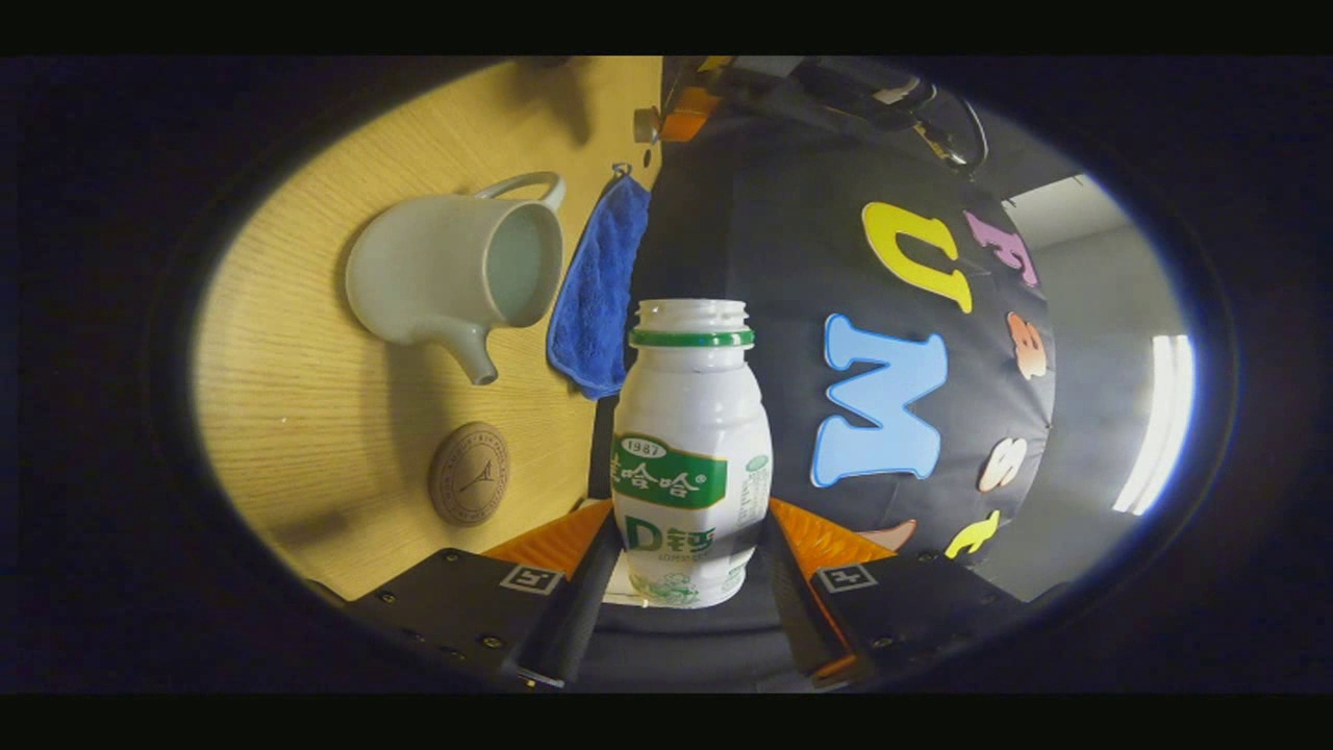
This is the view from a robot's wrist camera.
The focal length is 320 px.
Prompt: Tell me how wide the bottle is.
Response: I'd put it at 5.5 centimetres.

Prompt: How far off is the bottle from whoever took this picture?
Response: I'd say 9.2 centimetres.

